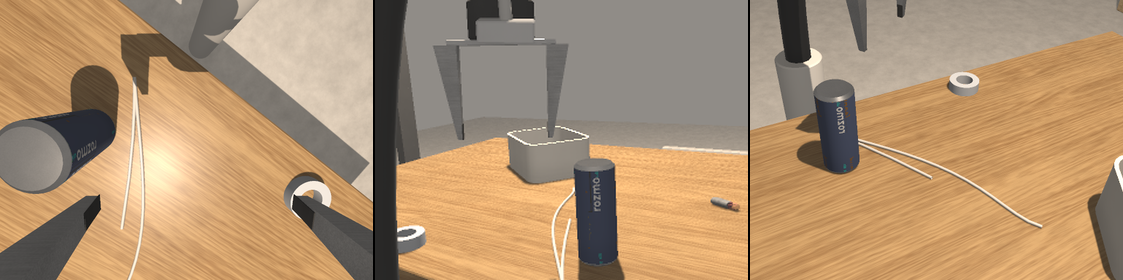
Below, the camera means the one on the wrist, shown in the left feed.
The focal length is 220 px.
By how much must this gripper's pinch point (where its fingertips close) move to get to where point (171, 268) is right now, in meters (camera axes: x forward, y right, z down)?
(0.202, -0.028, 0.154)

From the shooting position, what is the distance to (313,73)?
894 millimetres

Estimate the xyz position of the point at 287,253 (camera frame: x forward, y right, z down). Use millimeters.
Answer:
(336, 151, 170)

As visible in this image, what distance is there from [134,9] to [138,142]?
28.15 inches

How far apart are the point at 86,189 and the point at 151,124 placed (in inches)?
4.82

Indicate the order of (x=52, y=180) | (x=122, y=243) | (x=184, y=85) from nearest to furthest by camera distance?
1. (x=52, y=180)
2. (x=184, y=85)
3. (x=122, y=243)

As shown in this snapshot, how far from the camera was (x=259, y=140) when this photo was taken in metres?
0.299

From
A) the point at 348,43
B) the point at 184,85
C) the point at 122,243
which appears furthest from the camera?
the point at 348,43

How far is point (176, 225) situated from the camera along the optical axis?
315 millimetres

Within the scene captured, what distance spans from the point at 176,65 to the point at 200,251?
26.0 centimetres

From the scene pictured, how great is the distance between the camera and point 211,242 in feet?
1.063

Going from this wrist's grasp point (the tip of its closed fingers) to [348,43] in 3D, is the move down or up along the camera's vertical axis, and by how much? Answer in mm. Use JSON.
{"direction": "up", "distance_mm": 414}

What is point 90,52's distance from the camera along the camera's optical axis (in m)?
0.264

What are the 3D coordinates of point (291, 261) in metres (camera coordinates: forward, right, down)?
(0.339, 0.159, 0.185)

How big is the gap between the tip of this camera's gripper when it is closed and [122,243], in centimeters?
23.9

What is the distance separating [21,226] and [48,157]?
22.2 centimetres

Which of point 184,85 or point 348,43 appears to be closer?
point 184,85

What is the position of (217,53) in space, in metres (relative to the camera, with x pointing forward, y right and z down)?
(0.855, 0.120, -0.329)

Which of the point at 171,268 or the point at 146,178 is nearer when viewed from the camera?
the point at 146,178

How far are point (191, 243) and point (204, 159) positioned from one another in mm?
125

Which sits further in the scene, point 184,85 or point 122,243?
point 122,243

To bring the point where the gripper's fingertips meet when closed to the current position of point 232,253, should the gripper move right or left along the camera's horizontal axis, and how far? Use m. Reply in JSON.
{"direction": "right", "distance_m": 0.062}

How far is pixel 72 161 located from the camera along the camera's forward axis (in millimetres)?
159

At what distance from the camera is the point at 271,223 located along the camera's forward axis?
12.78 inches

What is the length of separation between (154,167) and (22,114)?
0.565 ft

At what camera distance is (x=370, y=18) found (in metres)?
0.867

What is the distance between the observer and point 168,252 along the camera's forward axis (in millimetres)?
322
